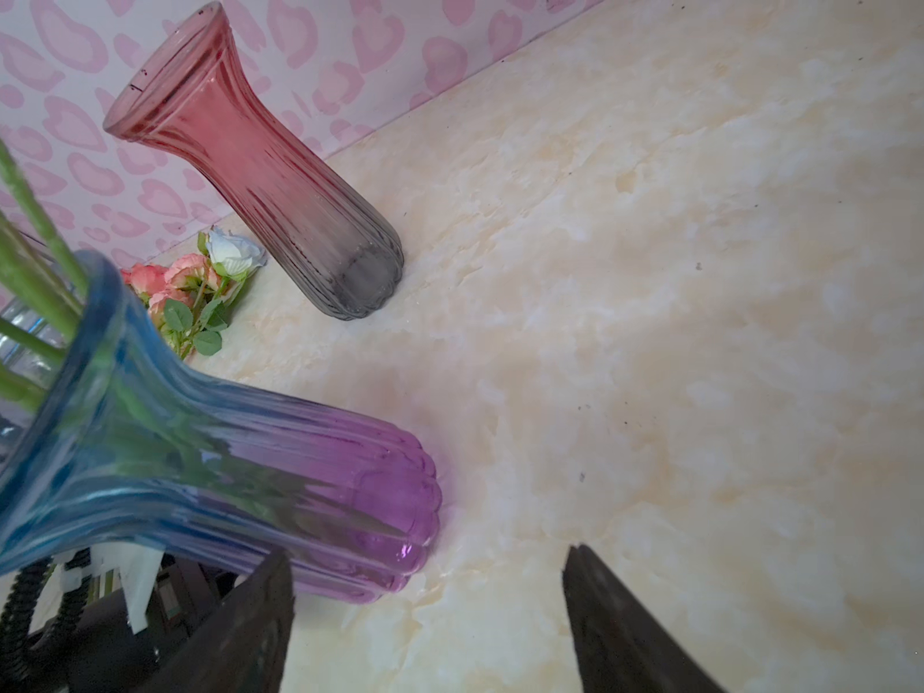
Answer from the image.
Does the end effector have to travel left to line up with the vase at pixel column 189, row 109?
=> Yes.
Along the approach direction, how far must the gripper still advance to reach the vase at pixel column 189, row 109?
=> 19.2 cm.
